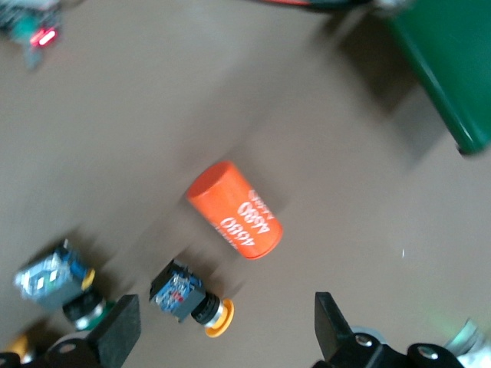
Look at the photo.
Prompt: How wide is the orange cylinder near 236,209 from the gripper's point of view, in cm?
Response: That'd be about 4.7 cm.

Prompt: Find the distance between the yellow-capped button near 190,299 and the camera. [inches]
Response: I'd say 10.6 in.

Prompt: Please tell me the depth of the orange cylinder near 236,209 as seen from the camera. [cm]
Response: Approximately 23.7 cm.

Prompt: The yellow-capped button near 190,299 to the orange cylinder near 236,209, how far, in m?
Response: Roughly 0.099 m in a straight line.

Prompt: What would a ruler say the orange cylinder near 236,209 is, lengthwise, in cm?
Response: Approximately 9.0 cm.

